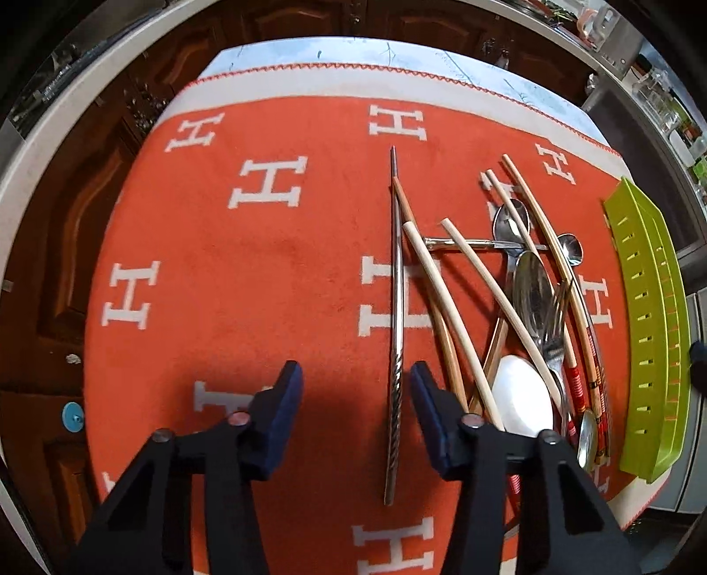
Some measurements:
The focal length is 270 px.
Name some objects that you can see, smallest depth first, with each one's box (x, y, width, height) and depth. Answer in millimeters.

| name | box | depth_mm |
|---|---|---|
| white spoon | [492, 355, 62, 82] | 121 |
| metal chopstick | [384, 146, 20, 360] | 130 |
| metal fork | [539, 280, 33, 157] | 130 |
| wooden chopstick | [441, 218, 122, 195] | 133 |
| metal spoon | [512, 251, 41, 97] | 133 |
| wooden chopstick | [392, 175, 76, 238] | 133 |
| wooden chopstick | [486, 169, 101, 245] | 135 |
| orange tablecloth | [85, 65, 548, 510] | 151 |
| metal spoon | [483, 199, 47, 187] | 160 |

